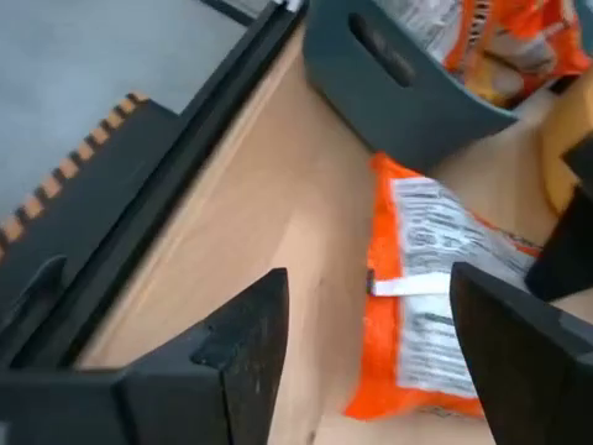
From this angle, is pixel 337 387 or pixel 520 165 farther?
pixel 520 165

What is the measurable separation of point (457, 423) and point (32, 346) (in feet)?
0.606

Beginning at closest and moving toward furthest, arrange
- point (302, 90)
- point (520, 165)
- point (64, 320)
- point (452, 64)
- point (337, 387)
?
1. point (64, 320)
2. point (337, 387)
3. point (452, 64)
4. point (302, 90)
5. point (520, 165)

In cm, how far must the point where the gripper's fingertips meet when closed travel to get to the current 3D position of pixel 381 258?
7.4

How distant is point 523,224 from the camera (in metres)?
0.269

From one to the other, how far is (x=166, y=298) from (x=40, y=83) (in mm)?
1234

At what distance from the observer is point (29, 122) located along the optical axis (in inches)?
42.60

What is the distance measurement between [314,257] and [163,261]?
71 mm

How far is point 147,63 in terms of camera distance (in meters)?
1.291

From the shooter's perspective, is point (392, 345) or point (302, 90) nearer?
point (392, 345)

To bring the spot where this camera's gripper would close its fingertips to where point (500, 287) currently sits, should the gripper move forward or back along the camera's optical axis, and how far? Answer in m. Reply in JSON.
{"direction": "back", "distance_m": 0.022}

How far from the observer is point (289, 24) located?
26.7 cm

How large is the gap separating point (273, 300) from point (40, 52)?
1403 millimetres

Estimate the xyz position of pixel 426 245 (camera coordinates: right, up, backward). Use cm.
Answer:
(6.0, -1.0, -18.1)

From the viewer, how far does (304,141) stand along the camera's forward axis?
0.236 meters

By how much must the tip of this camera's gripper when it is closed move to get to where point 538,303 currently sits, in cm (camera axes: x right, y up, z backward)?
(3.0, 0.2, 3.1)

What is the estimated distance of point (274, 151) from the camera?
226 mm

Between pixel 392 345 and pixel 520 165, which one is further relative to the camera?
pixel 520 165

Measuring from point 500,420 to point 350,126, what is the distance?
20.4 cm

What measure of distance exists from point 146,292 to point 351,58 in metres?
0.152

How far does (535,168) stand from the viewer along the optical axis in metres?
0.303

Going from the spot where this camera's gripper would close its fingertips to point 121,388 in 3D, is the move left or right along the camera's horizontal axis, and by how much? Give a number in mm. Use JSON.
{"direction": "left", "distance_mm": 34}

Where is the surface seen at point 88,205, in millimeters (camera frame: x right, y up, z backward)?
(-87, 7, -175)

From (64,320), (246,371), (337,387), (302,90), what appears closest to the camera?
(246,371)

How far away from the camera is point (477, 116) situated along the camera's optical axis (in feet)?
0.612

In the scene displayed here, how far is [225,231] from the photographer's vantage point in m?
0.195

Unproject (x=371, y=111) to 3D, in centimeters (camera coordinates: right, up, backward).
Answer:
(4.2, 6.2, -22.3)
